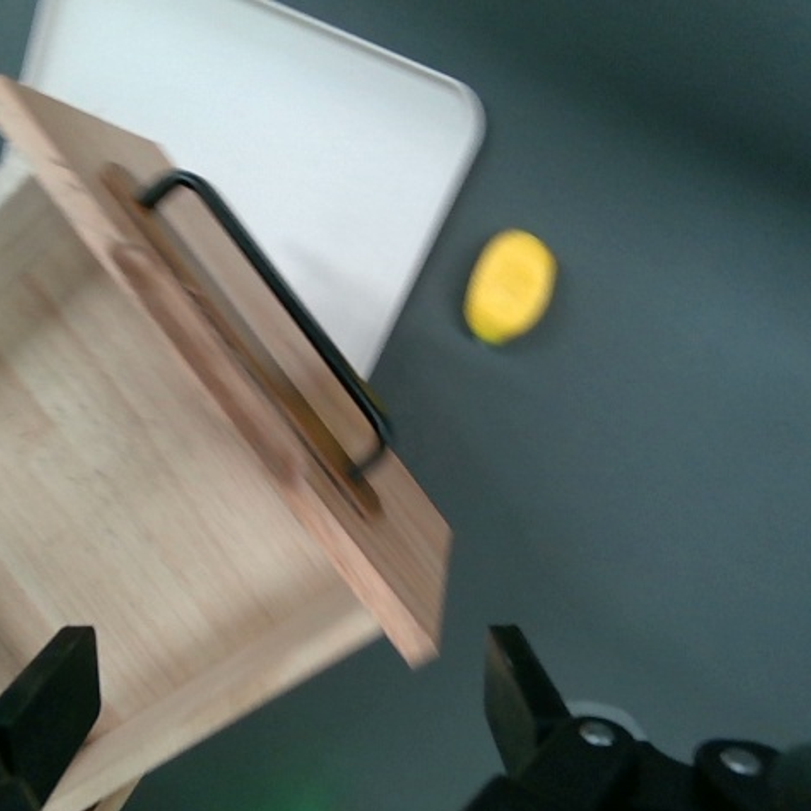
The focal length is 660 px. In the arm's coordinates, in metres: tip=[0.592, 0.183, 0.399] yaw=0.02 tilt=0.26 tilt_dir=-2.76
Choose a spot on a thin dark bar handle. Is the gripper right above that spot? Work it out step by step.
Thin dark bar handle: at (175, 178)
Going straight down, the gripper lands at: (387, 458)
Gap right in the image ≈ -0.087 m
Gap up in the image ≈ 0.122 m
Image right, in the arm's axes = (cos(yaw), sin(yaw)) = (cos(0.02), sin(0.02)) = (1.000, 0.020)
Image up, in the arm's axes = (-sin(yaw), cos(yaw)) = (-0.020, 1.000)
Move = gap right * image right + gap up * image up = -0.087 * (1.000, 0.020) + 0.122 * (-0.020, 1.000) = (-0.089, 0.120) m
Target = tip + move = (0.592, 0.183) + (-0.089, 0.120) = (0.503, 0.303) m
Distance to move = sqrt((-0.089)^2 + 0.120^2) = 0.149 m
Lined up (within 0.02 m)? 0.149 >= 0.02, so no
